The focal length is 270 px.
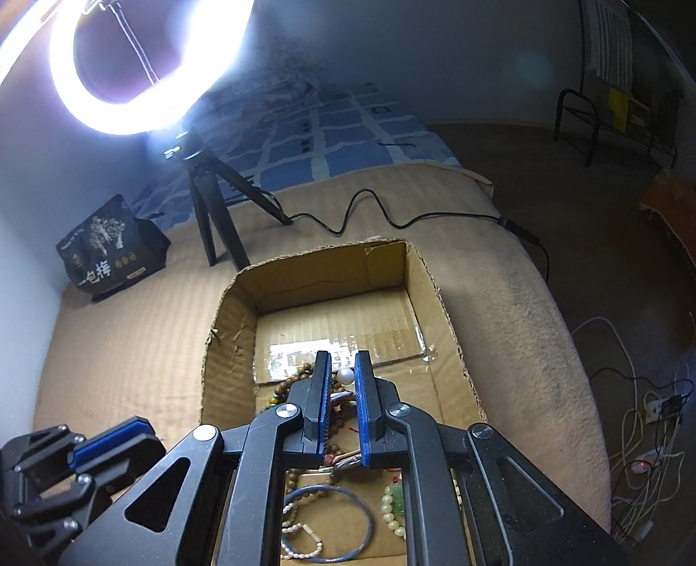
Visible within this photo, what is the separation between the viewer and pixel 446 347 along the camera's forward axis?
0.564 feet

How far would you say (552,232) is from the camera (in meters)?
0.687

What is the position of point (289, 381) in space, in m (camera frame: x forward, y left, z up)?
(0.209, 0.043, -0.076)

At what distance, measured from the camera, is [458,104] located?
119.1 centimetres

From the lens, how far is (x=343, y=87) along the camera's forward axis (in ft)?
3.350

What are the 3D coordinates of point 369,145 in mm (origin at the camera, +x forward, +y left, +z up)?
(517, -57, 308)

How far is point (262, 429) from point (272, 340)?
184 millimetres

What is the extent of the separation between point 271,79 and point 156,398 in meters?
0.978

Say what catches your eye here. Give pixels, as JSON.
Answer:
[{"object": "pearl strand", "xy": [296, 533]}, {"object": "bright ring light", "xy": [144, 87]}, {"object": "blue bangle", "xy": [344, 523]}]

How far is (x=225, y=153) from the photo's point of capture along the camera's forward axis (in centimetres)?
70.8

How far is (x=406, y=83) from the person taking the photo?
111.7 cm

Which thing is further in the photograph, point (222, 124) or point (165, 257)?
point (222, 124)

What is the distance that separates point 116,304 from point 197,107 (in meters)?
0.797

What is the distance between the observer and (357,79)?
3.602ft

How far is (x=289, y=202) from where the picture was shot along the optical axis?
406 millimetres

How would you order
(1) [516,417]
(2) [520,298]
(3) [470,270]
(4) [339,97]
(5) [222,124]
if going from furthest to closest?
(4) [339,97]
(5) [222,124]
(3) [470,270]
(2) [520,298]
(1) [516,417]

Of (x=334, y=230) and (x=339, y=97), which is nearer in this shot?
(x=334, y=230)

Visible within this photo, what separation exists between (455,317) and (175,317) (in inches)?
13.32
